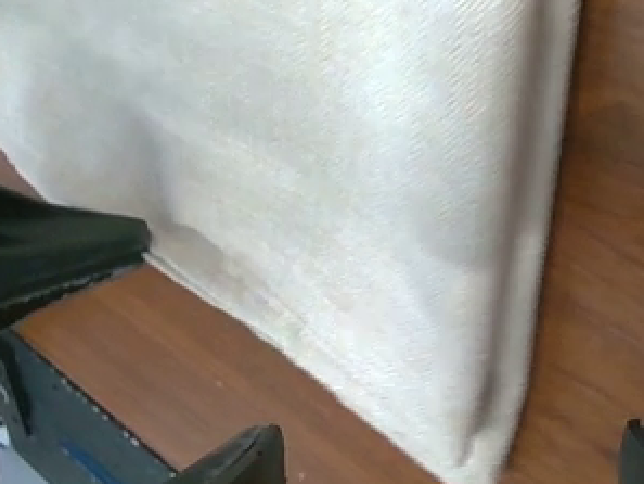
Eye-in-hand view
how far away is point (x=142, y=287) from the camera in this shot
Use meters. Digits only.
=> 0.356
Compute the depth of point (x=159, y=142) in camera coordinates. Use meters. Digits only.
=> 0.275
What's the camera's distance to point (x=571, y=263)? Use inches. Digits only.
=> 7.2
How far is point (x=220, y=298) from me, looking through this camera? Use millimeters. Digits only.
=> 283
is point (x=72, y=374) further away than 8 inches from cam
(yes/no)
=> Yes.
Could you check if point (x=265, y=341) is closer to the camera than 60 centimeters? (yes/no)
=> Yes.
